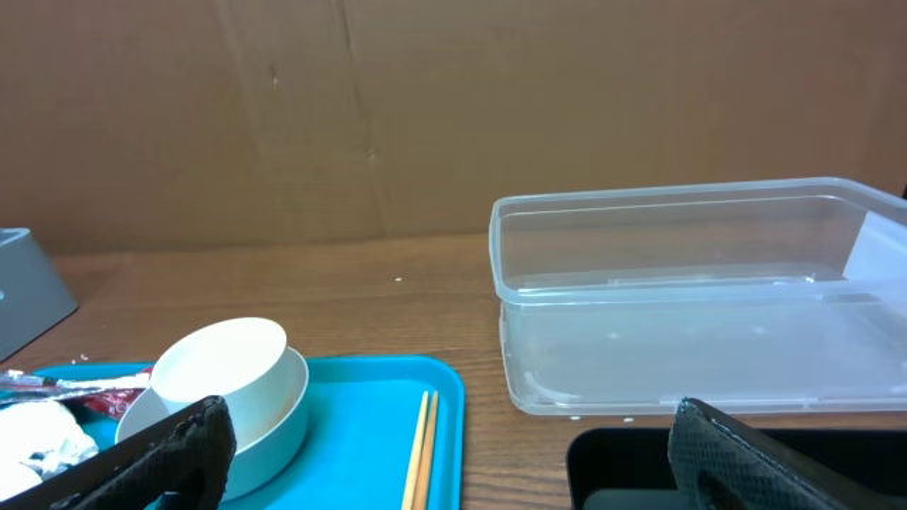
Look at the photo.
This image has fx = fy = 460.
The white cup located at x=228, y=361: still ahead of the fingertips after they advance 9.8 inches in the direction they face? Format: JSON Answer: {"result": false}
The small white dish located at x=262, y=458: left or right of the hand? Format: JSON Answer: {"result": "left"}
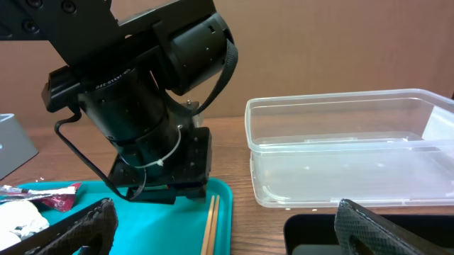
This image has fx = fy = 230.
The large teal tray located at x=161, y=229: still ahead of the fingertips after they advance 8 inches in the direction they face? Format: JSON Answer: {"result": false}
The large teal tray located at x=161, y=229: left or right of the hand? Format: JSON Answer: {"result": "left"}
